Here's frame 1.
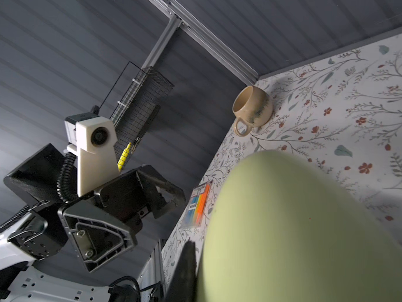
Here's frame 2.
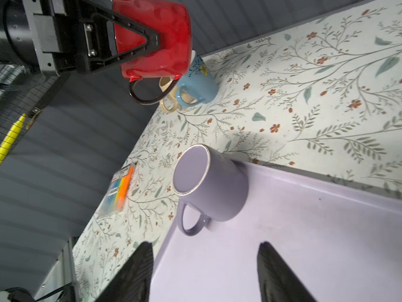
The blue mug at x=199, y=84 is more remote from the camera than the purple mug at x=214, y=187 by 18.9 centimetres.
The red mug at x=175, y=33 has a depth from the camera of 21.8 centimetres.
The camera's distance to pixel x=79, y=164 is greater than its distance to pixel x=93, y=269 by 17.4 centimetres.
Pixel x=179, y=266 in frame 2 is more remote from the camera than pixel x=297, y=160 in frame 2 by 5.3 centimetres.
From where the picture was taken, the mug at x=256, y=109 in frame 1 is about 50.3 centimetres away.
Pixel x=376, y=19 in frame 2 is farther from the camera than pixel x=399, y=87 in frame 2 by 5.8 centimetres.
